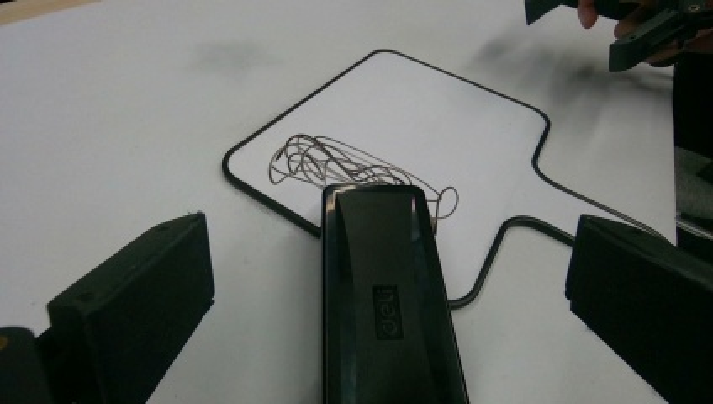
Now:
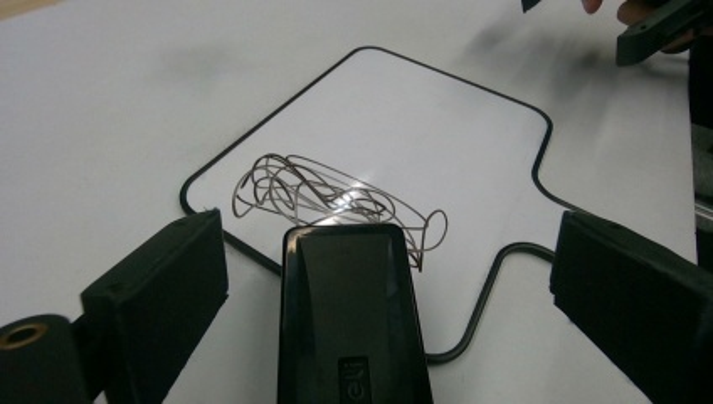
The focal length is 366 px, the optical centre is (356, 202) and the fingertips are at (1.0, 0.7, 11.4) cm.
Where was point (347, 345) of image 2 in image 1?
[379, 276]
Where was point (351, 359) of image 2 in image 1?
[383, 286]
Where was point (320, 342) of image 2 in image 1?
[356, 272]
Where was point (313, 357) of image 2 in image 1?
[351, 284]
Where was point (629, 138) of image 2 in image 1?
[620, 140]
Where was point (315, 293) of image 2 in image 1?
[351, 235]
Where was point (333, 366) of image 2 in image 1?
[368, 290]
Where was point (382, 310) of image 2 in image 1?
[408, 251]
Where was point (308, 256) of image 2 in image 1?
[344, 207]
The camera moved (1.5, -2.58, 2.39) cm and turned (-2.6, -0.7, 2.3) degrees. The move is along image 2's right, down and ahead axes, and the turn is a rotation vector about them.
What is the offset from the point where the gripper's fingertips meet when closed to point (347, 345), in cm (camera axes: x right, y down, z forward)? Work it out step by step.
In image 1: (379, 276)
Lens distortion: small
With the camera's turn undone = (379, 276) rotated by (2.6, 0.7, -2.3) degrees = (386, 258)
Disparity in y = 258 - 345 = -87 px
Pixels from centre = 258 - 202 = 56 px
Depth = (focal length * move down - pixels from centre * move ahead) / disparity = (366 * (-2.58) - 56 * 2.39) / (-87) = (-944.28 - 133.84) / (-87) = -1078.12 / (-87) = 12.4 cm
Right of the camera = (x - centre x) * depth / focal length = (347 - 356) * 12.4 / 366 = -0.3 cm
Down from the camera = (y - centre y) * depth / focal length = (345 - 202) * 12.4 / 366 = 4.8 cm
Offset = (right, down, depth) - fingertips = (-0.3, 4.8, 12.4) - (1.0, 0.7, 11.4) = (-1.3, 4.1, 1.0) cm
Between the fingers? no
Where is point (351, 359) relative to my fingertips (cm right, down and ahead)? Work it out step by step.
In image 1: (383, 286)
Lens distortion: small
With the camera's turn undone = (383, 286) rotated by (2.6, 0.7, -2.3) degrees = (390, 268)
Disparity in y = 268 - 359 = -91 px
Pixels from centre = 268 - 202 = 66 px
Depth = (focal length * move down - pixels from centre * move ahead) / disparity = (366 * (-2.58) - 66 * 2.39) / (-91) = (-944.28 - 157.74) / (-91) = -1102.02 / (-91) = 12.1 cm
Right of the camera = (x - centre x) * depth / focal length = (351 - 356) * 12.1 / 366 = -0.2 cm
Down from the camera = (y - centre y) * depth / focal length = (359 - 202) * 12.1 / 366 = 5.2 cm
Offset = (right, down, depth) - fingertips = (-0.2, 5.2, 12.1) - (1.0, 0.7, 11.4) = (-1.2, 4.5, 0.7) cm
Between the fingers? no
